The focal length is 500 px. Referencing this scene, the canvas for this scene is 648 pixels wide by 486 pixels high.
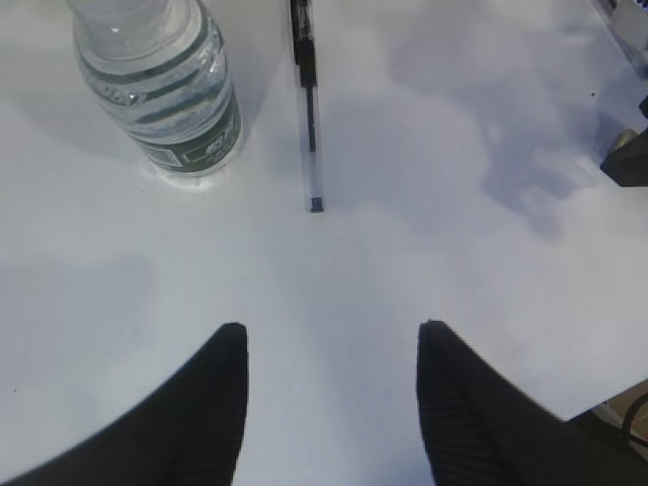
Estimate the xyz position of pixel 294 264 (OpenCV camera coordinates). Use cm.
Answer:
(-1.9, 2.4, 31.2)

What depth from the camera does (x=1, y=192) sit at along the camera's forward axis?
299mm

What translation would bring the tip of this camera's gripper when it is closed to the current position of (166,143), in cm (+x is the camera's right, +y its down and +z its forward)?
(-7.6, -7.0, 11.2)

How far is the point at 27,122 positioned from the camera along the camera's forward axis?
30.7 cm

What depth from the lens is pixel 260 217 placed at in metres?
0.314

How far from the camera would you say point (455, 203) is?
0.328 metres

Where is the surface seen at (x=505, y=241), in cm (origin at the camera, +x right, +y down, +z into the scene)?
(11.9, 1.0, 32.8)

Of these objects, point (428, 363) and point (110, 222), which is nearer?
point (428, 363)

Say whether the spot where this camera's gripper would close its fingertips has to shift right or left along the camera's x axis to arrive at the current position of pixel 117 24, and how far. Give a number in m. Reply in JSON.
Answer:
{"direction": "left", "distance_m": 0.069}

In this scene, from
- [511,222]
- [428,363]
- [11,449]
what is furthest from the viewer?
[511,222]

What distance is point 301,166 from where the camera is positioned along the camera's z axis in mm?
321

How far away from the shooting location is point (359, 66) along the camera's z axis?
335 millimetres

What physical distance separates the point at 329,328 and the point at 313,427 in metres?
0.058

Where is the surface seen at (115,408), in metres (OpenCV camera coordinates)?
(-0.120, 0.105, 0.289)

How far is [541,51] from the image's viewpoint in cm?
35.1

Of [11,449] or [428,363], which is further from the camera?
[11,449]

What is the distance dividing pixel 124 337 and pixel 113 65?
17.3 centimetres

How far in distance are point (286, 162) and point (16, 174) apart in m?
0.161

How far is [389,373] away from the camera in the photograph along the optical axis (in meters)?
0.308

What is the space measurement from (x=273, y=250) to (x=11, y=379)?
165 mm

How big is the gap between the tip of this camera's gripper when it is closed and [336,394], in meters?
0.195

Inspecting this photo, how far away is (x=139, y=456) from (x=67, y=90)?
0.302m

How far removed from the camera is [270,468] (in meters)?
0.293

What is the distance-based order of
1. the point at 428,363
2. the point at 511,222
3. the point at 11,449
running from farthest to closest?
the point at 511,222 → the point at 11,449 → the point at 428,363

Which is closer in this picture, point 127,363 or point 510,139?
point 127,363

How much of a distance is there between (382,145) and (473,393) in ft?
0.845

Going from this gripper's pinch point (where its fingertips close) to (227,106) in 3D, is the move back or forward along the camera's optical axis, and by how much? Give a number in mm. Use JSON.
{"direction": "forward", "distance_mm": 120}
